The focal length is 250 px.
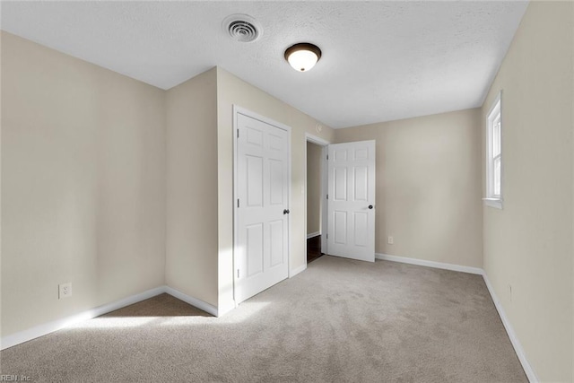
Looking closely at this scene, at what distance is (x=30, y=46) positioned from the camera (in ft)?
6.74

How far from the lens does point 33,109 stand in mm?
2068

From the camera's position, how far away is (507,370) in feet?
5.55

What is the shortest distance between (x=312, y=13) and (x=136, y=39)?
143cm

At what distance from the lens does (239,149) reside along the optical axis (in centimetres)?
271

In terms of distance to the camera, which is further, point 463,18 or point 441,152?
point 441,152

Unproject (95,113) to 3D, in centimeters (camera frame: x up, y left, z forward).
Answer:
(76, 186, 245)

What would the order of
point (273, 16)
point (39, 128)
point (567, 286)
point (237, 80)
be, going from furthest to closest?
point (237, 80) > point (39, 128) > point (273, 16) > point (567, 286)

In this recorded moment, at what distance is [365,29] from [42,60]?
104 inches

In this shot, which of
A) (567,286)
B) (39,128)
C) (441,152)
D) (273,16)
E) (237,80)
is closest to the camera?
(567,286)

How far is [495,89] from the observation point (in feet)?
8.65

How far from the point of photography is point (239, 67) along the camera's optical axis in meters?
2.49

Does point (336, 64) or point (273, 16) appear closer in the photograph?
point (273, 16)

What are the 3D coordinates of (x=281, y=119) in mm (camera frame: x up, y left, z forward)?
(955, 78, 3354)

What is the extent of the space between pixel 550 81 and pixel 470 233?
9.60 feet

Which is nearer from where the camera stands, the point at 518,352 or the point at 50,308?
the point at 518,352

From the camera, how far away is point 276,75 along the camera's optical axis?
266cm

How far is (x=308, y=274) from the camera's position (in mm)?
3602

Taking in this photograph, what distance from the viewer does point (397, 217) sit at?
4230mm

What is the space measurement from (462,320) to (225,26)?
10.5 ft

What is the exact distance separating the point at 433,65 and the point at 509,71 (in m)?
0.59

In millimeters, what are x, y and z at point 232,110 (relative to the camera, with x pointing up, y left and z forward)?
(839, 564, 2619)

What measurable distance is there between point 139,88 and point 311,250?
389 centimetres
